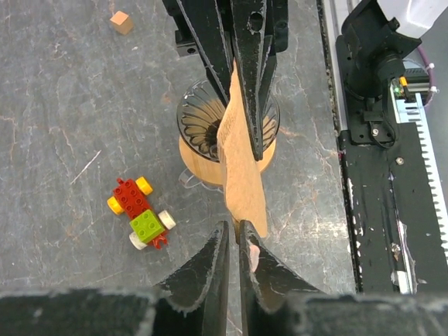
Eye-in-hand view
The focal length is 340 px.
**Question:** What is the forward (approach-axis) distance from the jaw tips to the flat brown paper coffee filter at (245, 171)? [metres]
**Answer:** 0.029 m

**Question:** What is the depth gap between the gripper fingertips and the dark ribbed dripper at (202, 125), along the approach direction only? [metres]
**Answer:** 0.225 m

**Question:** Figure out whether the dark ribbed dripper at (202, 125) lies left or right of the hand.
**Answer:** left

